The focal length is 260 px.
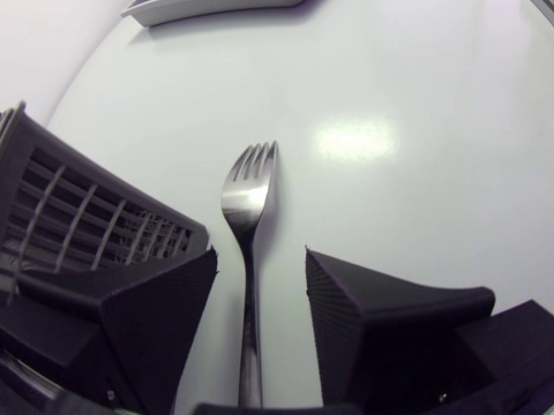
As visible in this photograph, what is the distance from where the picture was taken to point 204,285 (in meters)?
0.10

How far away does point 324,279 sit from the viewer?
0.245 ft

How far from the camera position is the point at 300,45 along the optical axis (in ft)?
0.59

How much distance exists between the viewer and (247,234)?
12.6cm

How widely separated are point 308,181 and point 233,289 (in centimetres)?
7.0

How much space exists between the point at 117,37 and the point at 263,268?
614mm

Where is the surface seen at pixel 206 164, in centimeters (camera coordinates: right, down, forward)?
(-4.8, -2.9, 16.9)

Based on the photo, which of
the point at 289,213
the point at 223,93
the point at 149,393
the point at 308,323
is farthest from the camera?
the point at 223,93

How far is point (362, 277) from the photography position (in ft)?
0.21

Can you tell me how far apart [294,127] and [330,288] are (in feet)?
0.37

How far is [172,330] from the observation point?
0.07 m

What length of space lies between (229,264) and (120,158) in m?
0.16

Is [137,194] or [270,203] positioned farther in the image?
[270,203]

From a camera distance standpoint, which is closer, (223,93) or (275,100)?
(275,100)

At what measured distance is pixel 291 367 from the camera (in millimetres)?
110

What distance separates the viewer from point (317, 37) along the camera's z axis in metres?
0.18

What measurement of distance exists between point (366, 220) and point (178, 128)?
0.519 feet

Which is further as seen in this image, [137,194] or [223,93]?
[223,93]

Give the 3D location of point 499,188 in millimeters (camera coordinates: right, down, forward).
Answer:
(115, -7, 99)

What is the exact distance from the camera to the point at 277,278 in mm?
127

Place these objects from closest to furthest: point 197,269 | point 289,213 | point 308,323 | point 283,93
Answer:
point 197,269
point 308,323
point 289,213
point 283,93

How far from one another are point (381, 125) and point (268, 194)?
75 mm

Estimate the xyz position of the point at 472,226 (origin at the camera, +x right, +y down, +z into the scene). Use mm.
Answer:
(94, 11, 100)
